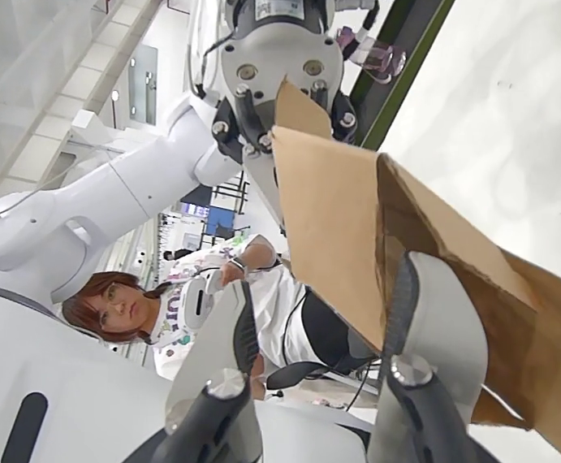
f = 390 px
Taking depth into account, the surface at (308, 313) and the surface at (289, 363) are seventeen centimetres apart.
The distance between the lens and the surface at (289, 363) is one hundred centimetres.
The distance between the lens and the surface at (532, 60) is thirty-five centimetres.
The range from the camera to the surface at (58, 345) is forty centimetres.
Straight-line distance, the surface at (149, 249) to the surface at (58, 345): five hundred forty-three centimetres.
